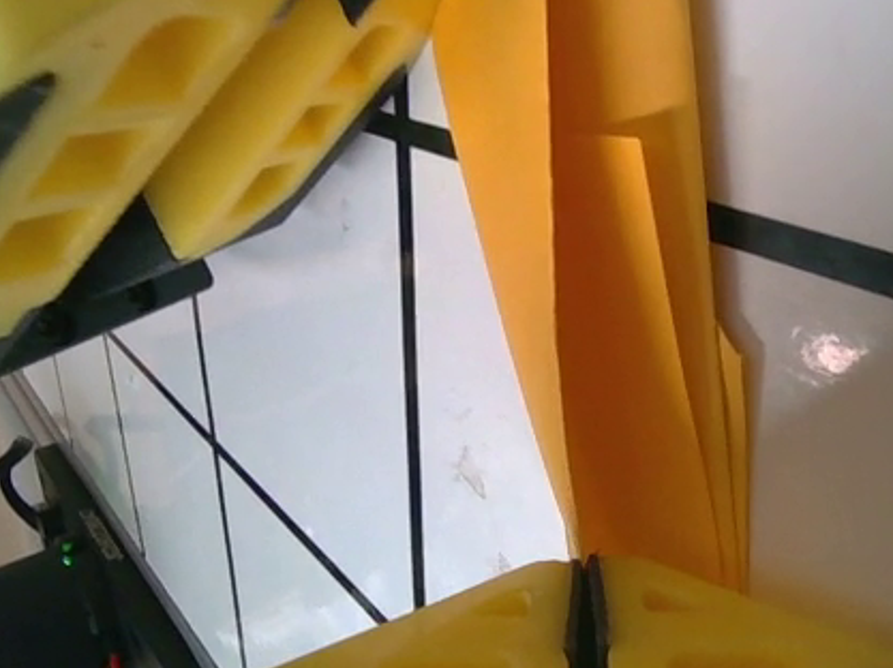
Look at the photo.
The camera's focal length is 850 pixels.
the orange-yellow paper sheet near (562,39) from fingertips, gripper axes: left by 0.3 centimeters, up by 5.7 centimeters, forward by 2.1 centimeters
